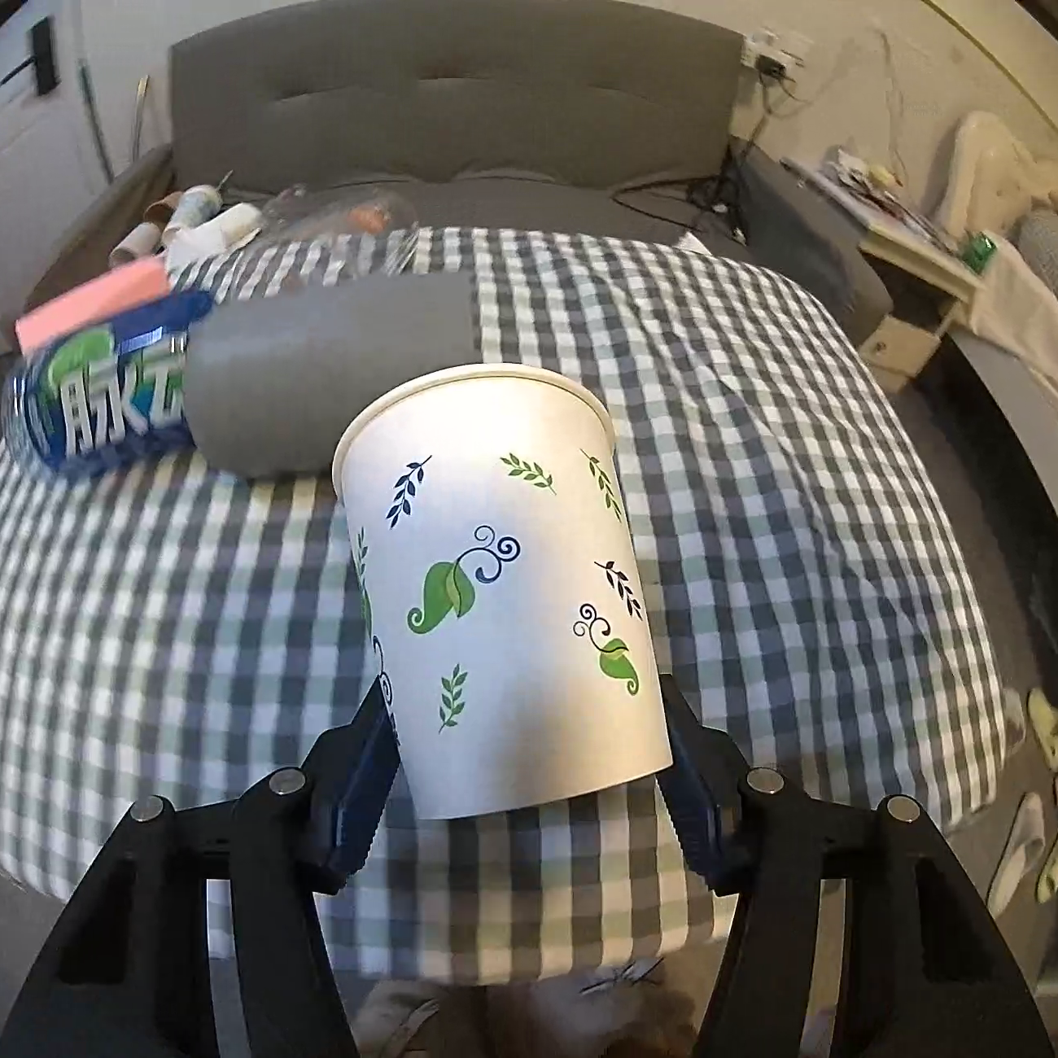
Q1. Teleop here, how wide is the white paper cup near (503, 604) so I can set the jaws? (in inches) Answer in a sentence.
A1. The width of the white paper cup near (503, 604) is 2.1 inches.

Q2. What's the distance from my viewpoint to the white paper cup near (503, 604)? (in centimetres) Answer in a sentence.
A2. The white paper cup near (503, 604) appears at a camera distance of 8.3 centimetres.

